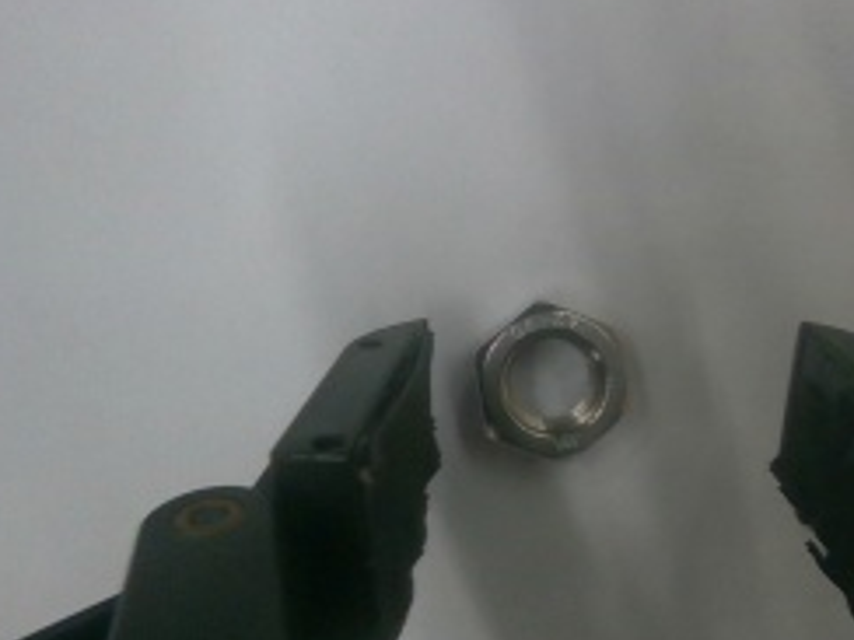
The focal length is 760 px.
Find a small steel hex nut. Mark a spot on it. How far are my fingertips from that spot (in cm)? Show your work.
Where the fingertips would meet: pixel (594, 386), depth ≈ 11.2 cm
Small steel hex nut: pixel (554, 438), depth ≈ 11.0 cm
Forward = object depth - fingertip depth = 11.0 - 11.2 = -0.2 cm
Right of the fingertips ≈ -0.6 cm
Down from the fingertips ≈ 0.8 cm
Distance = √(forward² + right² + down²) = √((-0.2)² + (-0.6)² + 0.8²) = 1.0 cm
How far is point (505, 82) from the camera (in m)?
0.119
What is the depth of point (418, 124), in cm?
11.8
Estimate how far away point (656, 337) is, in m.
0.123
